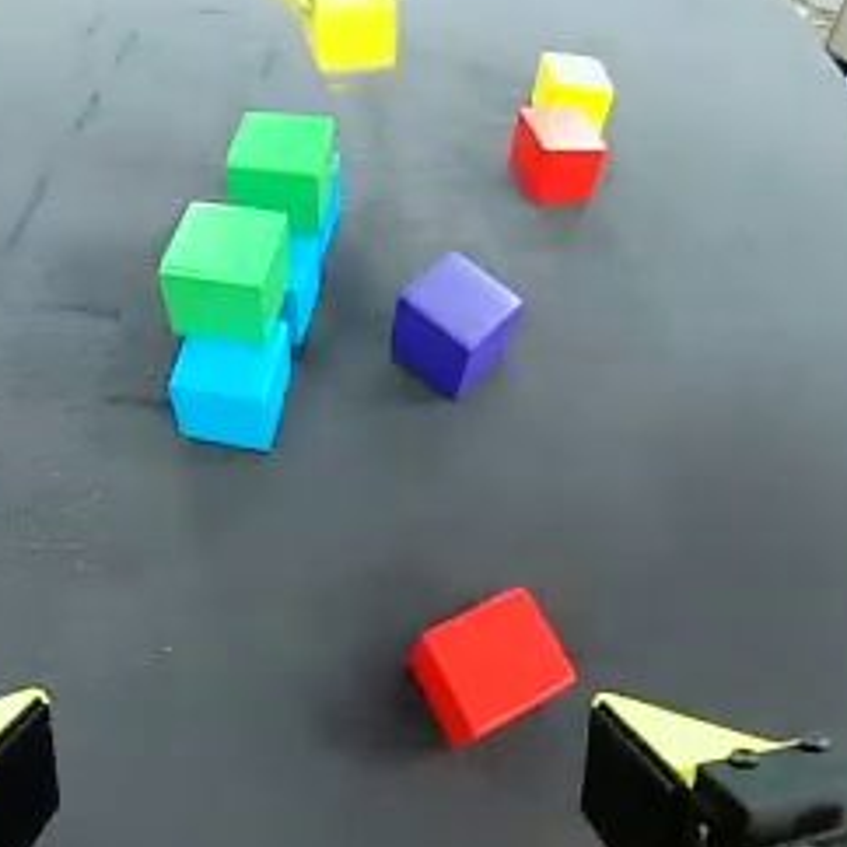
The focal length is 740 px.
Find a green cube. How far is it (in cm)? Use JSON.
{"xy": [225, 271], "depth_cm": 19.8}
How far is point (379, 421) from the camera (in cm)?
24.3
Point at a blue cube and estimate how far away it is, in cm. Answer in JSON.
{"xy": [225, 386], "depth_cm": 21.3}
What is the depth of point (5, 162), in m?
0.31
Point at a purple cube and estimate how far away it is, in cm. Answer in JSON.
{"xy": [460, 313], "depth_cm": 22.7}
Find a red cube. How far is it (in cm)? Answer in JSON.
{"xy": [488, 663], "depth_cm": 17.3}
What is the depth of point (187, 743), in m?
0.19
